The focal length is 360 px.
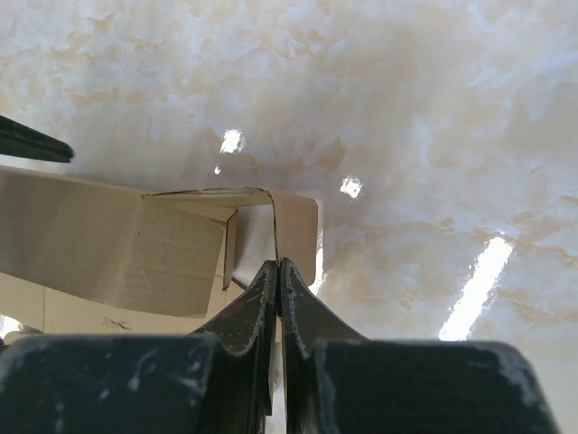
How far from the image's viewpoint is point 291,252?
157mm

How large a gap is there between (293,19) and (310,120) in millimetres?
65

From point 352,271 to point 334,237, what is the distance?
0.95 inches

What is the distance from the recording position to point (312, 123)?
223 millimetres

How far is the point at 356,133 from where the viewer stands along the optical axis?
215 millimetres

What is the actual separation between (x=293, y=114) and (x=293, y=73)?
0.03 m

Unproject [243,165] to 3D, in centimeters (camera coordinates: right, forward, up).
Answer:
(-3.1, 24.1, 3.7)

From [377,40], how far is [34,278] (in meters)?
0.22

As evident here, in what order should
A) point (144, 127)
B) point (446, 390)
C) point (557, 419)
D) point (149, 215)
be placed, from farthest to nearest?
1. point (144, 127)
2. point (557, 419)
3. point (149, 215)
4. point (446, 390)

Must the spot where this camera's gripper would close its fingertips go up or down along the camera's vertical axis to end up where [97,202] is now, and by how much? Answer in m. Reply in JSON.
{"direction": "up", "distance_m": 0.028}

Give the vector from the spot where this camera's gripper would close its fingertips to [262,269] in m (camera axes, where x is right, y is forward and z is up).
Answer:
(-0.006, -0.019, 0.002)

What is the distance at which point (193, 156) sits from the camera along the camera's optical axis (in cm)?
25.4

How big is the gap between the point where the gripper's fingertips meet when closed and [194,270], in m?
0.04

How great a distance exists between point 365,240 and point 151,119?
0.590 feet

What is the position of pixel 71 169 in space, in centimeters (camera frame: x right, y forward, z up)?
(-18.2, 29.4, 4.2)

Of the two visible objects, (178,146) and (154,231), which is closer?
(154,231)

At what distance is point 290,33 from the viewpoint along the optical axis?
22.4 cm

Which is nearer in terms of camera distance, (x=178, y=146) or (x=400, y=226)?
(x=400, y=226)

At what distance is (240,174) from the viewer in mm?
242

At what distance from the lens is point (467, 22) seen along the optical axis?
0.19 metres

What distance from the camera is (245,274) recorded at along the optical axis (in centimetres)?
24.6

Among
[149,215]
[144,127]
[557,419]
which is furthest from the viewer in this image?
[144,127]

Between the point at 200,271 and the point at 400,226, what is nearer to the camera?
the point at 200,271

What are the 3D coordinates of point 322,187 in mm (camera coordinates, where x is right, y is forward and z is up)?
(21, 224, 20)

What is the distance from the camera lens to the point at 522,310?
191 millimetres

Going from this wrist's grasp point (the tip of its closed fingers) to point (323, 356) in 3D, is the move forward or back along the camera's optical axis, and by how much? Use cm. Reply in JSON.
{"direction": "back", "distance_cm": 11.5}

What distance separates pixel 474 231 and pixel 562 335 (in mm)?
70
